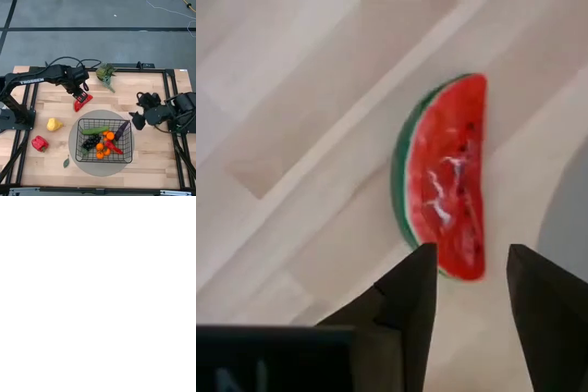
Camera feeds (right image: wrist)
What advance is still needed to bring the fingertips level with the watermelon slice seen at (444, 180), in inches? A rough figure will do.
5 inches
